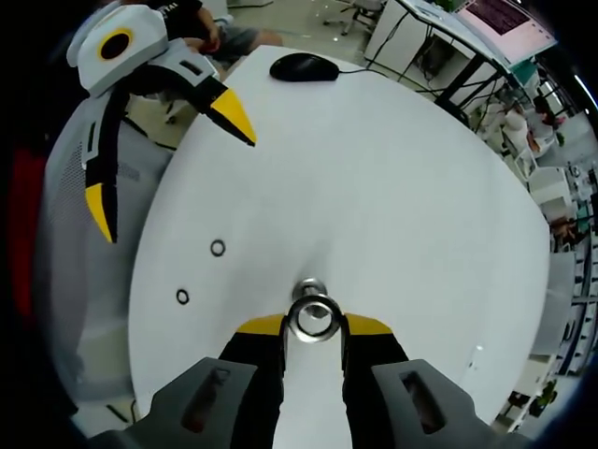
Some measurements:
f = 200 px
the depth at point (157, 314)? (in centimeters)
18.3 centimeters, roughly.
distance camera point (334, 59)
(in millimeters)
I'd estimate 268 millimeters.
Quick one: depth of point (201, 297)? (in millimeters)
Approximately 194 millimeters.
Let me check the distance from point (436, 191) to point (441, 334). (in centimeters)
Somewhere around 21.6 centimeters.
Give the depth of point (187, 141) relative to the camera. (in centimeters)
Around 21.9 centimeters.
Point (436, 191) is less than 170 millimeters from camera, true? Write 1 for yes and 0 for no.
0
